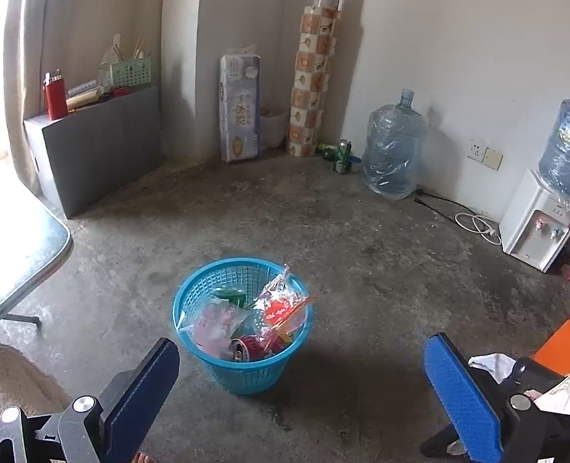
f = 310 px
The distance from the camera to the point at (330, 60) comes out to 1.34 m.
The 3D distance between the point at (492, 56) and the point at (206, 352) comes to 1.56 m.
The estimated distance from the point at (87, 332) to the point at (330, 60) is 1.50 m.
The depth at the point at (492, 56) is 0.98 m.
The camera is separated from the point at (148, 363) by 0.09 m.
